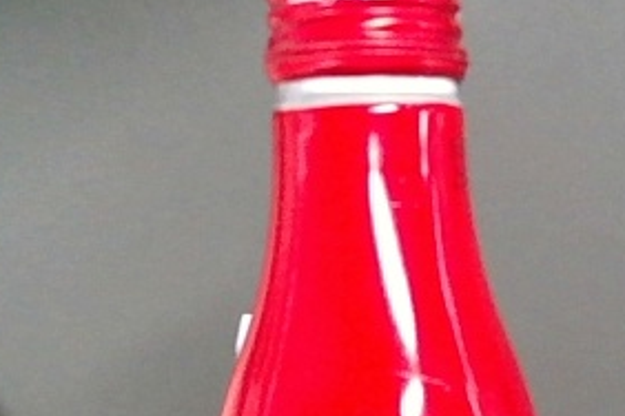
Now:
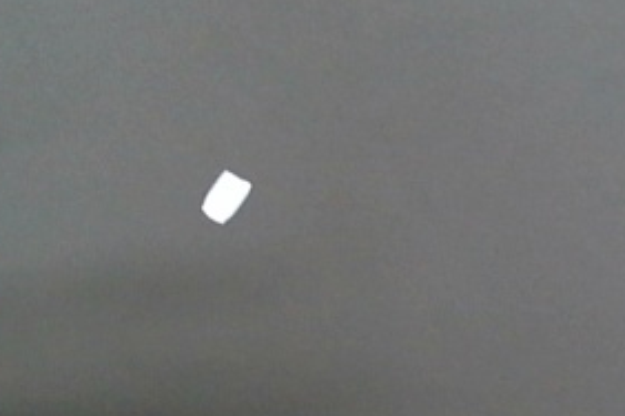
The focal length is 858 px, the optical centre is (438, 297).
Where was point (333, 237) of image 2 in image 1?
hidden
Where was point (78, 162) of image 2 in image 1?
[107, 367]
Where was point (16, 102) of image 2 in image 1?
[27, 339]
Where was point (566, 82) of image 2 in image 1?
[519, 90]
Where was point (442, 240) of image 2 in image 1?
hidden
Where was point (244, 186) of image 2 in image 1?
hidden
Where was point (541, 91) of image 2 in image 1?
[501, 109]
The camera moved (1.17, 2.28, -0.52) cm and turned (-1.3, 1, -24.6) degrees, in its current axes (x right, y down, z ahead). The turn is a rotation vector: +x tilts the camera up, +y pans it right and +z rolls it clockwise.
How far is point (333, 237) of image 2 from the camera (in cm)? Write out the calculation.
Same point in image 1: hidden, so can't triangulate
Depth by eye ≈ 50.5 cm
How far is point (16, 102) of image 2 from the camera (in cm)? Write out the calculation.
Same point in image 1: (27, 339)
Lens distortion: small
With the camera's turn undone = (27, 339) rotated by (1.3, -1, 24.6) degrees = (32, 141)
Parallax in y = 141 − 102 = 39 px
Pixels from centre = 141 − 297 = -156 px
Depth = (focal length × move down − pixels from centre × move ahead) ÷ parallax = (858 × 2.28 − (-156) × (-0.52)) ÷ 39 = (1956.24 − 81.12) ÷ 39 = 1875.12 ÷ 39 = 48.1 cm
